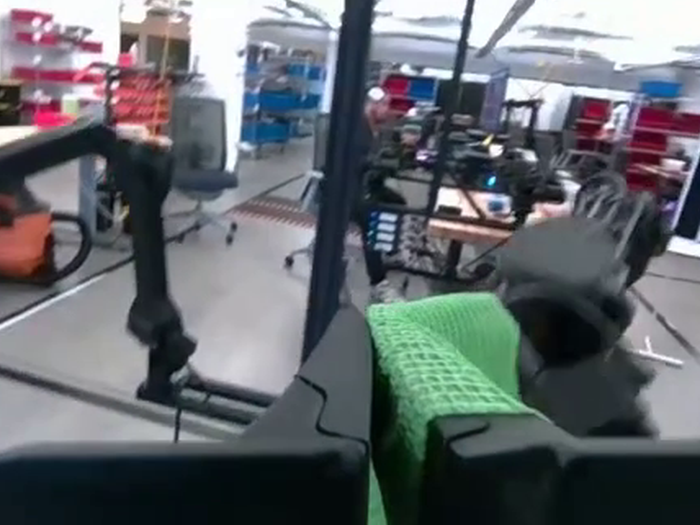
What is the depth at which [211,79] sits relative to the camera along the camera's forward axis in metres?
5.00

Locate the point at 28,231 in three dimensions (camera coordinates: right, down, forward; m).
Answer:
(-1.805, -0.174, 2.823)

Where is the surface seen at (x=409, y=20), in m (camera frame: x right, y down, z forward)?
(0.516, -2.122, 4.610)

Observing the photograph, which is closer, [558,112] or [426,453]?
[426,453]

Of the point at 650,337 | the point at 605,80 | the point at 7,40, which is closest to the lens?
the point at 650,337

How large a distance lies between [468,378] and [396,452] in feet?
0.05

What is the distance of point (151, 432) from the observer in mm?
1933

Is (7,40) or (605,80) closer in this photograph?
(7,40)

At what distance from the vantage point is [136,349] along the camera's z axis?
2.48m

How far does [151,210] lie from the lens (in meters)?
0.73

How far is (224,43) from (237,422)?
4880 millimetres

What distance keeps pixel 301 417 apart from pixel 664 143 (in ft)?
19.13

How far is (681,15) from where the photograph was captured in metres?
4.73

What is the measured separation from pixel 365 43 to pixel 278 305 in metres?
2.66

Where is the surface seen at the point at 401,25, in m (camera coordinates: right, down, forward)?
(0.445, -2.084, 4.619)

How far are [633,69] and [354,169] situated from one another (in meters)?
5.33

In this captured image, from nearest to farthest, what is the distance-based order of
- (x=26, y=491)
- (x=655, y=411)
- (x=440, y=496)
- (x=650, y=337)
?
(x=26, y=491) < (x=440, y=496) < (x=655, y=411) < (x=650, y=337)

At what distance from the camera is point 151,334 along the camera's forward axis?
30.65 inches

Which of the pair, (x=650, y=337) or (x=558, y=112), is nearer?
(x=650, y=337)

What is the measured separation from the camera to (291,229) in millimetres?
4810

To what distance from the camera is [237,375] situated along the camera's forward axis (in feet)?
7.89

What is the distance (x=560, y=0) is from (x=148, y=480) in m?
5.60

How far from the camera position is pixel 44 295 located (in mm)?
2847
